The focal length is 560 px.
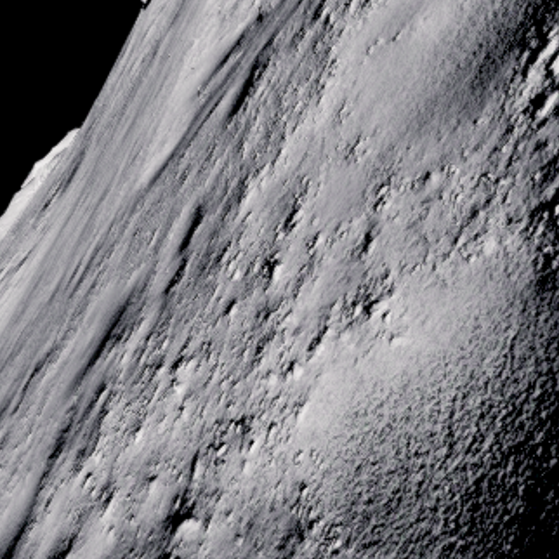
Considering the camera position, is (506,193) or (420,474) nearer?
(420,474)

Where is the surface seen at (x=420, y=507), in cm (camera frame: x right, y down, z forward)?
(32, 52, 131)

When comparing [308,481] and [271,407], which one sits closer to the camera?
[308,481]

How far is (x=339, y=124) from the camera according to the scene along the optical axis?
2579 mm

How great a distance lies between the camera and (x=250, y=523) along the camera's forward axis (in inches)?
71.3

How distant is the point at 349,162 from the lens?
2327 millimetres

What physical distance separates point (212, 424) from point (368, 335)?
92 centimetres

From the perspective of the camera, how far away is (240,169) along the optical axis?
3541mm

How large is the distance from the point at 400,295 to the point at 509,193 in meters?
0.42

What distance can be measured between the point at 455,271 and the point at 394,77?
45.0 inches

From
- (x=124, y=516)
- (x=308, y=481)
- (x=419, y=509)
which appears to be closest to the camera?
(x=419, y=509)

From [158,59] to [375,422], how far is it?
43.8ft

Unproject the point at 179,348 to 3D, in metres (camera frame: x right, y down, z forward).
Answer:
(-0.55, 0.37, 3.02)

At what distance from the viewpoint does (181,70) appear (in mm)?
8388

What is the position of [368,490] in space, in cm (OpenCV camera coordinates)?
(23, 54, 146)

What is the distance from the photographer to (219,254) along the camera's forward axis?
124 inches

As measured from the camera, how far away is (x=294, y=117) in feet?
10.2

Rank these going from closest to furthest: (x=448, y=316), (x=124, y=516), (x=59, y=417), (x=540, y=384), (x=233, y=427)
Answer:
(x=540, y=384) < (x=448, y=316) < (x=233, y=427) < (x=124, y=516) < (x=59, y=417)

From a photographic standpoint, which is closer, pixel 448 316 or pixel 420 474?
pixel 420 474

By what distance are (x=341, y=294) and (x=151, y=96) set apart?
9.52 metres

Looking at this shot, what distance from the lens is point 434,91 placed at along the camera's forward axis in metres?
2.02

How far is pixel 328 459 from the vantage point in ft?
5.37

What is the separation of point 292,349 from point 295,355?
0.13 ft
